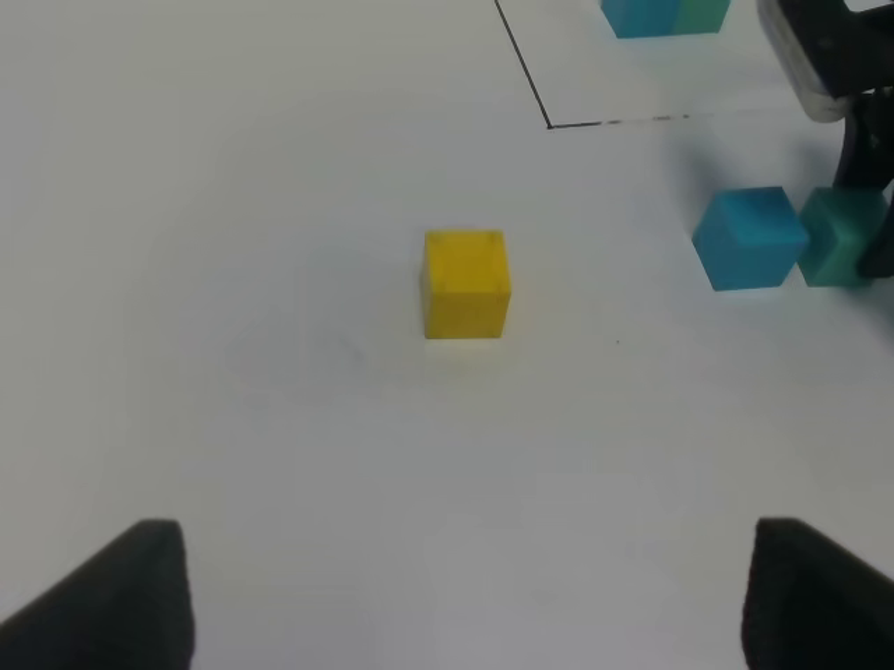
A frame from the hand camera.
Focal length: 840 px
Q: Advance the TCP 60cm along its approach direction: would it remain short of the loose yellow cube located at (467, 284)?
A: no
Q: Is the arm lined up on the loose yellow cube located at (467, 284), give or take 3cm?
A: no
